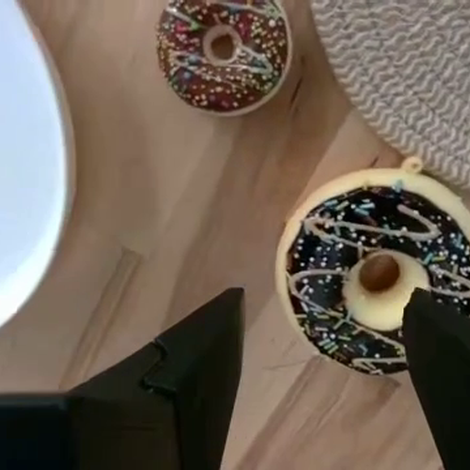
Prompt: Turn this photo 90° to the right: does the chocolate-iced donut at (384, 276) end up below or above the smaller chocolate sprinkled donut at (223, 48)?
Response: Below

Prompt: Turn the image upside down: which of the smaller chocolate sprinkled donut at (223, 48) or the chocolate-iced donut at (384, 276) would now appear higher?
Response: The chocolate-iced donut

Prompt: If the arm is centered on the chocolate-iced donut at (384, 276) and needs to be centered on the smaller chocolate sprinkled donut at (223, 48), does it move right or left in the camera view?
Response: Left

